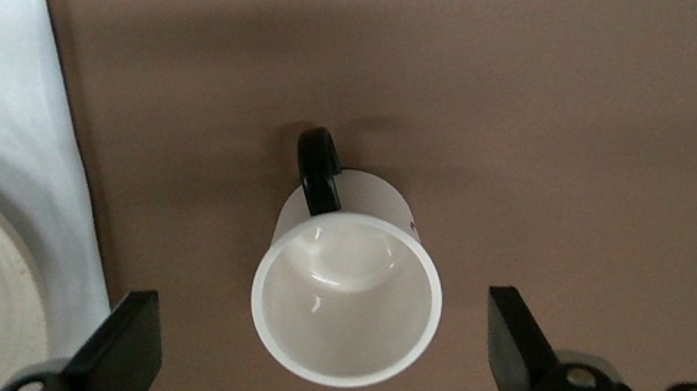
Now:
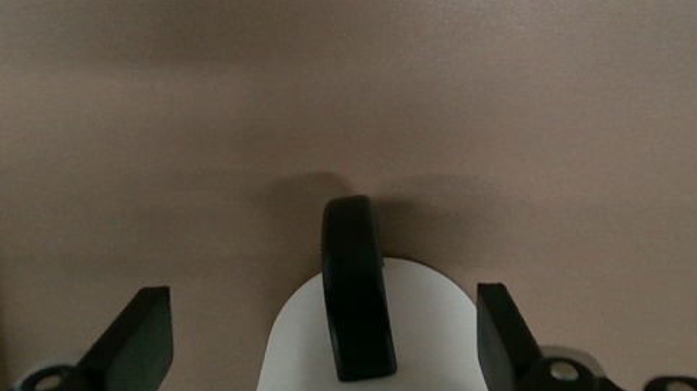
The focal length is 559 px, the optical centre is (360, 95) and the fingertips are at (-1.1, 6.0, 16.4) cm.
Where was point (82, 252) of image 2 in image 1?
[157, 185]
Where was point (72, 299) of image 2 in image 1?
[154, 217]
